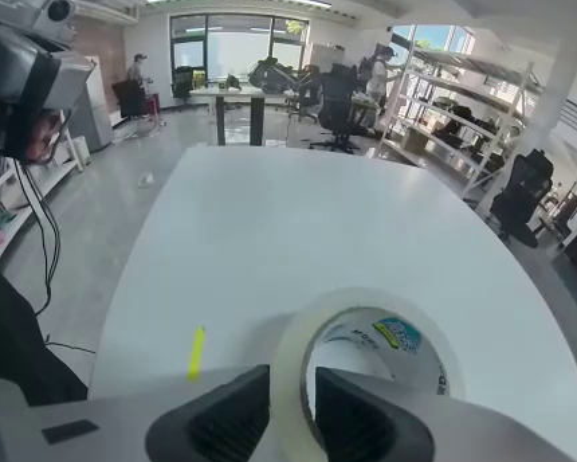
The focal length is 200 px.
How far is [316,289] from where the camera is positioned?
18.5 centimetres

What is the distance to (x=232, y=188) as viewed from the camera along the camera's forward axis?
0.962ft

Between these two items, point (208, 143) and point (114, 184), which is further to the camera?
point (208, 143)

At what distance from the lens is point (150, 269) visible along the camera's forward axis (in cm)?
17.9

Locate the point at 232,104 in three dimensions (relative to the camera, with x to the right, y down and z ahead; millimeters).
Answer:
(-1443, -3353, 4956)

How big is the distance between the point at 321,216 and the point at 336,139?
2.90m

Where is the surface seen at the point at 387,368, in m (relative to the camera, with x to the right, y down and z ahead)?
(0.073, 0.098, 0.117)

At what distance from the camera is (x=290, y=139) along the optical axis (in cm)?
307.6

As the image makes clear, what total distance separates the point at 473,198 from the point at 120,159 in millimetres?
4683

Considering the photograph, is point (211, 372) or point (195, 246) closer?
point (211, 372)

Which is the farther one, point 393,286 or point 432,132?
point 432,132

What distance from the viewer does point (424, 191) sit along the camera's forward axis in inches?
14.78

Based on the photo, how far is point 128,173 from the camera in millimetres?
1978

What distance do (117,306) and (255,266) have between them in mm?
137

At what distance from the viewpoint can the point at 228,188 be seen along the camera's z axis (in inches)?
11.50

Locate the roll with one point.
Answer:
[401,333]

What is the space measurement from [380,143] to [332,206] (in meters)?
3.98

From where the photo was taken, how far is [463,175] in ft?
9.35
